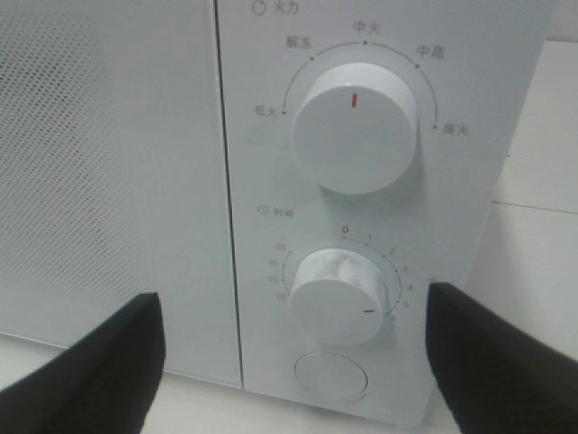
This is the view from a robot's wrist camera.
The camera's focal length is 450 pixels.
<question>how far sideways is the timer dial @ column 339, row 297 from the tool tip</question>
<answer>Right: 1.9 centimetres</answer>
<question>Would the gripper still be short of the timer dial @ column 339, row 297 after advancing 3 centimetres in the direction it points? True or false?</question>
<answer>True</answer>
